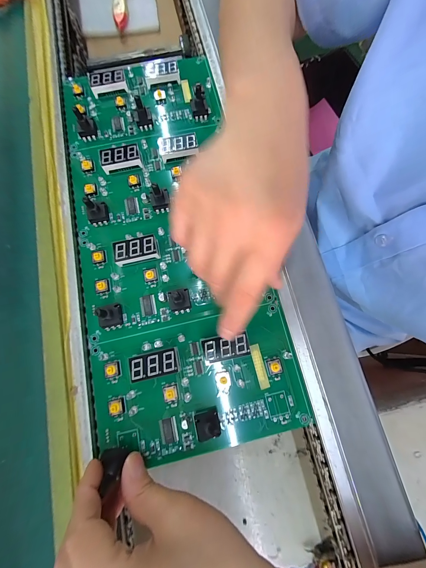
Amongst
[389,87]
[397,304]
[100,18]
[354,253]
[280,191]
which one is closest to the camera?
[280,191]

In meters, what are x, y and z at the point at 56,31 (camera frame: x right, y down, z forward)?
(-0.196, -0.317, 0.293)

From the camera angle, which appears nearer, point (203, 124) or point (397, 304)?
point (397, 304)

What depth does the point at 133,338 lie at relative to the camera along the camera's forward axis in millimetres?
204

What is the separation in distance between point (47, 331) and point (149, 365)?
0.089 m

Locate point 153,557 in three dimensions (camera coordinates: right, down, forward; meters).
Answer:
(-0.029, 0.132, 0.117)

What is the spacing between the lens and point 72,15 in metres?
0.357

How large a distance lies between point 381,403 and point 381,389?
5.4 centimetres

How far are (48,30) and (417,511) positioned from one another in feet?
2.778

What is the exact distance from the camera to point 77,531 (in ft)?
0.412

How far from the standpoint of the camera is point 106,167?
23.2cm

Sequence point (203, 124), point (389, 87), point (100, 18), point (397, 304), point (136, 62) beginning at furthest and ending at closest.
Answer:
1. point (100, 18)
2. point (136, 62)
3. point (203, 124)
4. point (397, 304)
5. point (389, 87)

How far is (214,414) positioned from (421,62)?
271mm

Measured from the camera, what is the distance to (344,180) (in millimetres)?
205

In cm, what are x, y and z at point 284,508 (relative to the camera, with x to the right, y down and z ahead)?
(8.0, 25.1, 26.6)

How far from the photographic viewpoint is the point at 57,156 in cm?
24.0

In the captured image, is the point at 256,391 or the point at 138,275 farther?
the point at 138,275

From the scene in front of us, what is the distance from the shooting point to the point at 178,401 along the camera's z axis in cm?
19.1

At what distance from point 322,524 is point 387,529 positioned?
133mm

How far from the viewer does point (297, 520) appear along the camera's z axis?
0.864 feet

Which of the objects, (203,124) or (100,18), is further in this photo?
(100,18)

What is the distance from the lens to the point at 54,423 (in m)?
0.178

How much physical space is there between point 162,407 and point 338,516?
0.504 feet
